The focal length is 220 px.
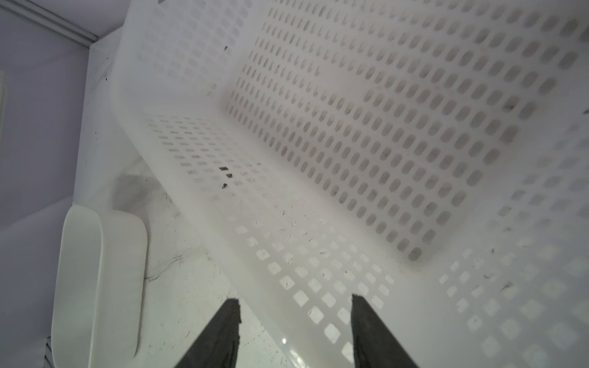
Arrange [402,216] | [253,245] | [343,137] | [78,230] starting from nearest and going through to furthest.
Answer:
[253,245] < [402,216] < [343,137] < [78,230]

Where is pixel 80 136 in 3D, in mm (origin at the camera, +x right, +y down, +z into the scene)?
(-531, -111, 539)

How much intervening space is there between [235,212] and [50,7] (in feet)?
2.340

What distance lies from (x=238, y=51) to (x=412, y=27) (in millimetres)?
183

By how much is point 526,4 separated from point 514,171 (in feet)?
0.344

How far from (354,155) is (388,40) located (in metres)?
0.095

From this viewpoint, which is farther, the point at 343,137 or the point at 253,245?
the point at 343,137

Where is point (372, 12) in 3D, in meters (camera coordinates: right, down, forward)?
(0.069, -0.142, 0.195)

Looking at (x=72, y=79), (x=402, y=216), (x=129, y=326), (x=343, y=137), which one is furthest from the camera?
(x=72, y=79)

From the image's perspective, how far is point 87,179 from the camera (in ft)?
1.626

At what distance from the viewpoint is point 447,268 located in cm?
15.9

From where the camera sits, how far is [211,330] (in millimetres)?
74

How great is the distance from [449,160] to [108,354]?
461 millimetres

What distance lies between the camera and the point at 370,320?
0.254 feet

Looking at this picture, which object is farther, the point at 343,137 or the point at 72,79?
the point at 72,79

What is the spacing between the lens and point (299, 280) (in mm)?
124

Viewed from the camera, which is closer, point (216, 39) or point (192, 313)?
point (216, 39)

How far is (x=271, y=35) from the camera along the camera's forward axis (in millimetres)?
244

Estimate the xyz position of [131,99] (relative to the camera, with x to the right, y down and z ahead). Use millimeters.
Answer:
(-157, -77, 211)

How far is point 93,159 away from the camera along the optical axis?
1.597 feet

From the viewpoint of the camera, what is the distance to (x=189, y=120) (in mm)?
231

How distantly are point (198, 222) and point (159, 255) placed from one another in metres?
0.259

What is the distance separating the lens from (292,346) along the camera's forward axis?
0.099 meters
